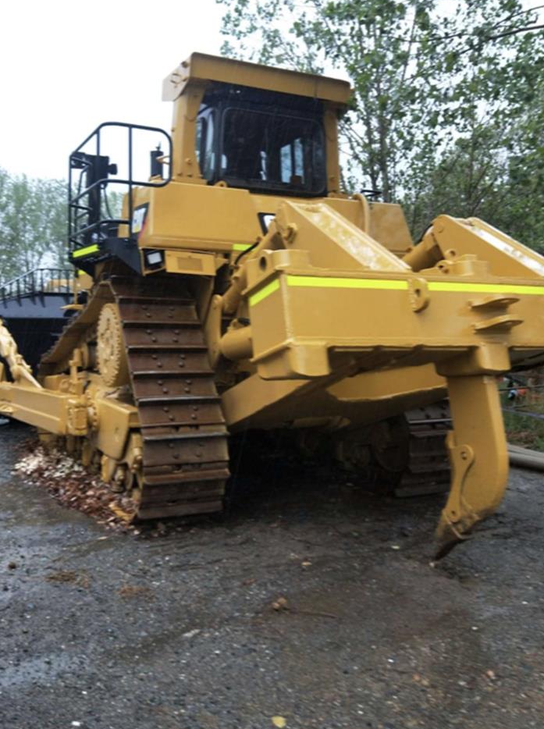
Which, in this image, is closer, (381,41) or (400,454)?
(400,454)

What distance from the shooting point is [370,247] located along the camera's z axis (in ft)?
11.5

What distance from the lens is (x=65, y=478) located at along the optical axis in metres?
6.07

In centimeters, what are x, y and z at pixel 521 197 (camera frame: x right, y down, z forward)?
(301, -201, 905)

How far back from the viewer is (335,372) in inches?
129

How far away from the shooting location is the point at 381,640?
3.12 meters

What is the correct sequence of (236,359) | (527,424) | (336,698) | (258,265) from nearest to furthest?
(336,698) → (258,265) → (236,359) → (527,424)

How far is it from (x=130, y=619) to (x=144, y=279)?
2531 mm

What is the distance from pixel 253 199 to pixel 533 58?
3489mm

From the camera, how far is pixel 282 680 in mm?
2790

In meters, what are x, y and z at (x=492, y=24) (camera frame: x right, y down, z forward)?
(1.84, -2.83, 6.22)

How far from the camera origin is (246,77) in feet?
17.2

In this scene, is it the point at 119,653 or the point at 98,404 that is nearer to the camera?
the point at 119,653

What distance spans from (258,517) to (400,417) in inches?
47.5

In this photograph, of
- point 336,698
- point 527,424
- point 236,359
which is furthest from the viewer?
point 527,424

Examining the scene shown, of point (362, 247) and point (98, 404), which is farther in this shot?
point (98, 404)

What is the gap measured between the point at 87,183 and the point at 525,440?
5.18 m

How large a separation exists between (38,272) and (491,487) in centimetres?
732

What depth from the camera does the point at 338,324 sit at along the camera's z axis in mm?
2981

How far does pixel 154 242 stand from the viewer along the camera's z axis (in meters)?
4.57

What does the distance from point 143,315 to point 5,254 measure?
124 feet

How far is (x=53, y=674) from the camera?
2.83 metres

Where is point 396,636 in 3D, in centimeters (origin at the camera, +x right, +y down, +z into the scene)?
(51, 113, 315)
